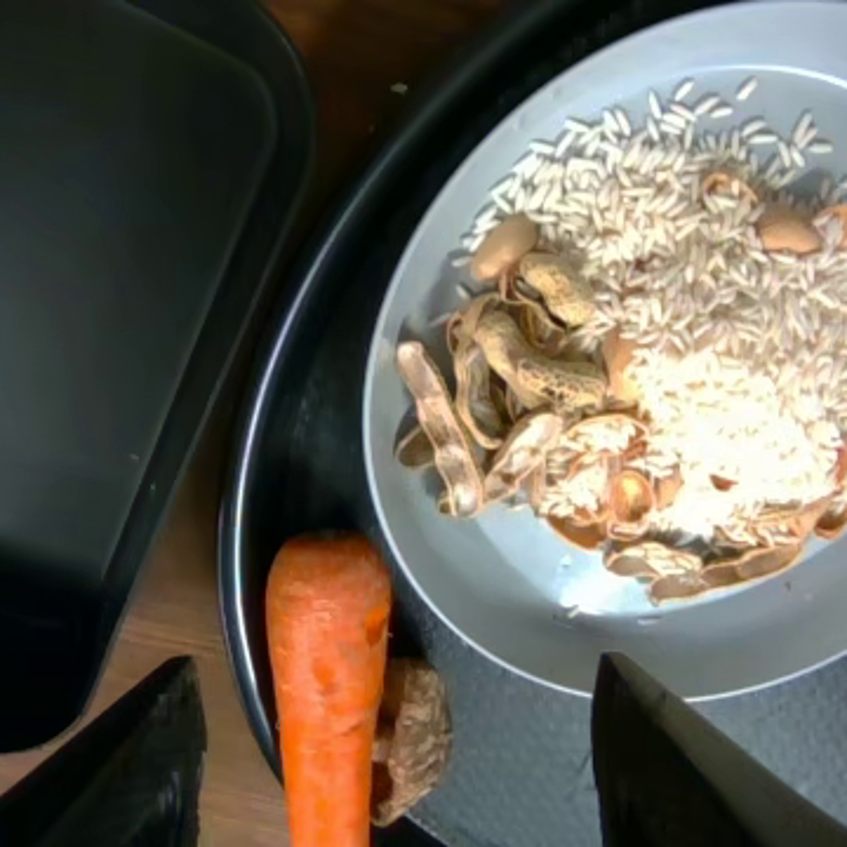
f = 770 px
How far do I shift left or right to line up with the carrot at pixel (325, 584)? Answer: About 0.7 inches to the left.
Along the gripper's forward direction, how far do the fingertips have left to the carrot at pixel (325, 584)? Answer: 3.4 inches in the pointing direction.
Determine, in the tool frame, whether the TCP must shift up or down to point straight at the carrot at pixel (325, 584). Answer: Go down.
